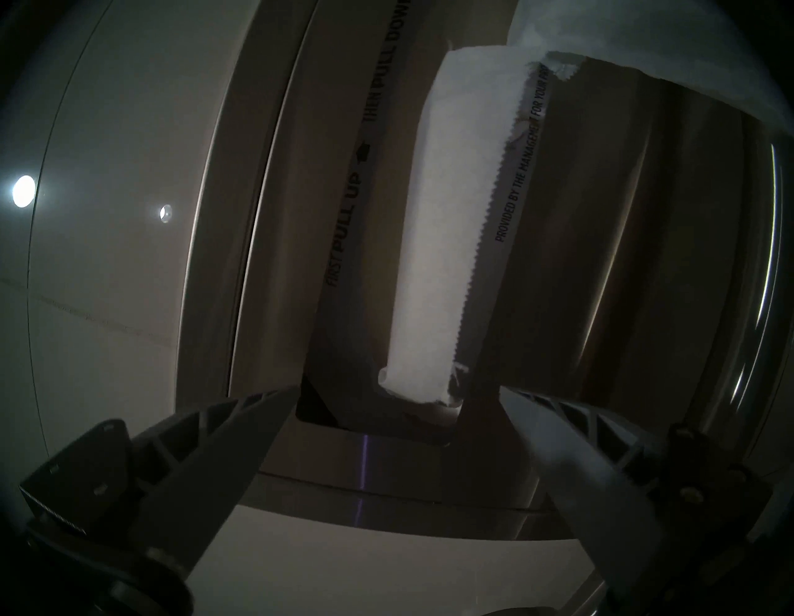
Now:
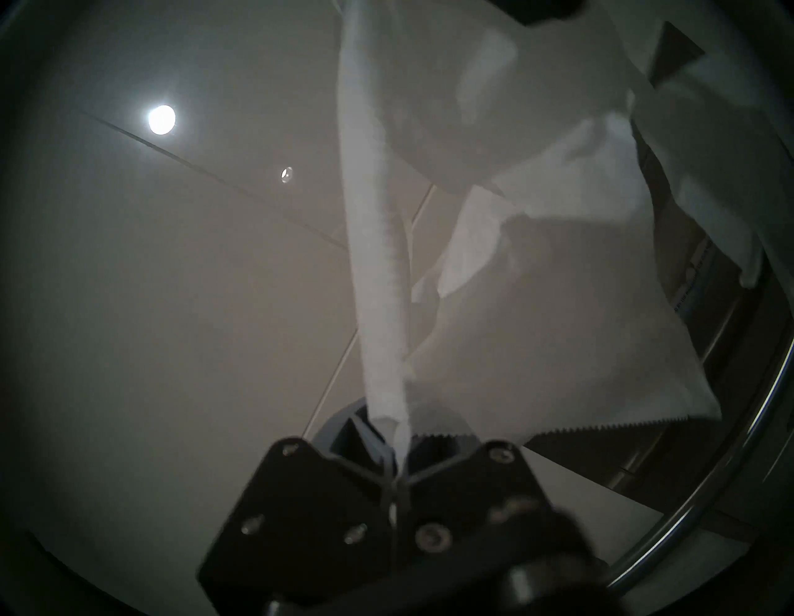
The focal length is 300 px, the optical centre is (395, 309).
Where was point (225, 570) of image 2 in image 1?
on the gripper
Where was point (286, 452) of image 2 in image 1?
on the gripper
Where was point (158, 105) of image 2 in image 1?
out of view
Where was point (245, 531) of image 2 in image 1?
on the gripper
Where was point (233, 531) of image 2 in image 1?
on the gripper
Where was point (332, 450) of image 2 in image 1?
on the gripper
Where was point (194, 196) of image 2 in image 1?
out of view
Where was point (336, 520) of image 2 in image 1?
on the gripper
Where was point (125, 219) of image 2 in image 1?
out of view
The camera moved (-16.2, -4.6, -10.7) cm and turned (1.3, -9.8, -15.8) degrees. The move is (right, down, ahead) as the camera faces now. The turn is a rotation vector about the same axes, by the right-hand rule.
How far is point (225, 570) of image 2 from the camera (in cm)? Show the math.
Same point in image 1: it moves with the camera, so can't triangulate
Depth by eye ≈ 4.3 cm
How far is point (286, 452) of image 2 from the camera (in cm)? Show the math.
Same point in image 1: it moves with the camera, so can't triangulate
Depth by eye ≈ 7.2 cm
